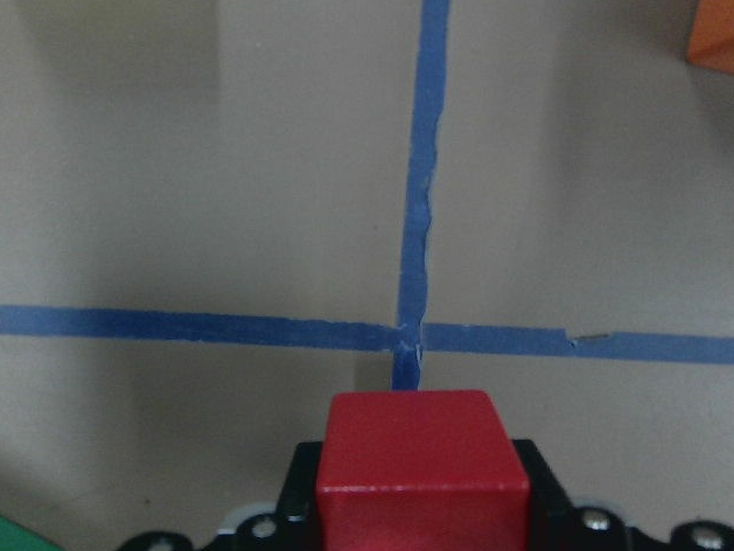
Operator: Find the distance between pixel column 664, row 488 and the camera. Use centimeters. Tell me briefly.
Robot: Pixel column 664, row 488 sits 19.8 cm from the camera.
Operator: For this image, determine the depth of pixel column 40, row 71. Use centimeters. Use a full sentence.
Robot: The range from the camera to pixel column 40, row 71 is 16.9 cm.
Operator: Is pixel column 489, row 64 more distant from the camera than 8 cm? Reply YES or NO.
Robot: YES.
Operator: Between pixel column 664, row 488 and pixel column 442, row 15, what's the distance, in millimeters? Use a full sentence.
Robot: In the real scene, pixel column 664, row 488 and pixel column 442, row 15 are separated by 184 mm, point to point.
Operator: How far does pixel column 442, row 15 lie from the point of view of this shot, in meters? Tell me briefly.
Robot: Pixel column 442, row 15 is at a depth of 0.171 m.
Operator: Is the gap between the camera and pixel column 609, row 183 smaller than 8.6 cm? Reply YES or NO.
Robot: NO.
